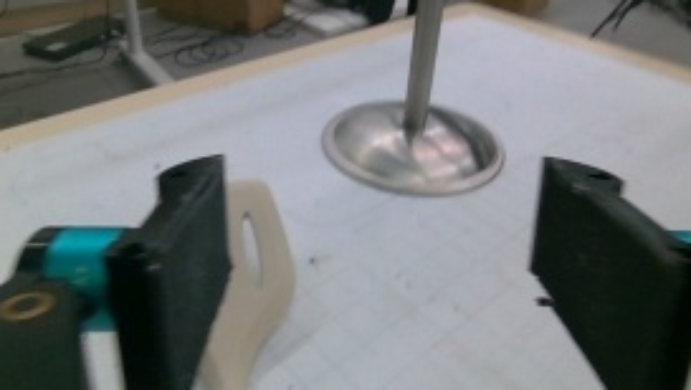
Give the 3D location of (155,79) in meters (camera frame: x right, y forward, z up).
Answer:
(-0.643, 1.820, 0.390)

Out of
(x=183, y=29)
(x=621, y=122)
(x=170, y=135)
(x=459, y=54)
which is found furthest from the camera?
(x=183, y=29)

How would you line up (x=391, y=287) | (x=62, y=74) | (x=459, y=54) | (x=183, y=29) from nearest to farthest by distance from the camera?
(x=391, y=287)
(x=459, y=54)
(x=62, y=74)
(x=183, y=29)

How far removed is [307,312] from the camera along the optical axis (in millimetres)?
304

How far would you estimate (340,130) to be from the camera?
1.520 ft

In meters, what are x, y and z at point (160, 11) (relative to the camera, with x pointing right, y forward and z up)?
(-0.862, 2.490, 0.855)

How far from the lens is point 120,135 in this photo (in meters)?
0.44

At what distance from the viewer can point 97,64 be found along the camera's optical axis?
2050 millimetres

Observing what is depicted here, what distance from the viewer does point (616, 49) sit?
70.8 centimetres

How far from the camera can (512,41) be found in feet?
2.21

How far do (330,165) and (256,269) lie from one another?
0.418ft

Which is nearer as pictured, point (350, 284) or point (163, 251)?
point (163, 251)

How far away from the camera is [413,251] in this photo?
350 millimetres

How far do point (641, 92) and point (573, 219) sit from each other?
0.56 metres

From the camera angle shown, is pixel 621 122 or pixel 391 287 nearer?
pixel 391 287

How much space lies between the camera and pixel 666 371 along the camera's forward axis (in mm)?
72

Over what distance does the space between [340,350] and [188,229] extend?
220 mm

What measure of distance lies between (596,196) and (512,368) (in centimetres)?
21.9

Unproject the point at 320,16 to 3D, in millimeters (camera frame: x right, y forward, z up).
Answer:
(-120, 2509, 829)

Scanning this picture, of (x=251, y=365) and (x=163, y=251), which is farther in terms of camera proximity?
(x=251, y=365)

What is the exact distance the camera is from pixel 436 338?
0.29m

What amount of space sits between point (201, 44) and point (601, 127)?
6.690ft

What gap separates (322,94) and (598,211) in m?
0.46
